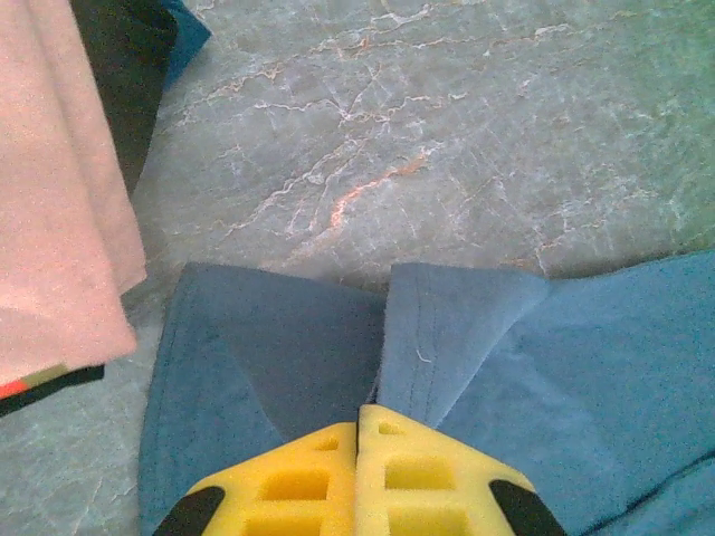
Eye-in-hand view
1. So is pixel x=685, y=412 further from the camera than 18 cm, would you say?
Yep
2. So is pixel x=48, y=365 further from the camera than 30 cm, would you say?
Nope
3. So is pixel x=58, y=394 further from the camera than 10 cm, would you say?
Yep
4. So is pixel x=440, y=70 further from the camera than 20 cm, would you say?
Yep
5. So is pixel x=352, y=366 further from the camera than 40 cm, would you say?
Nope
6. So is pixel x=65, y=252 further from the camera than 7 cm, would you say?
Yep
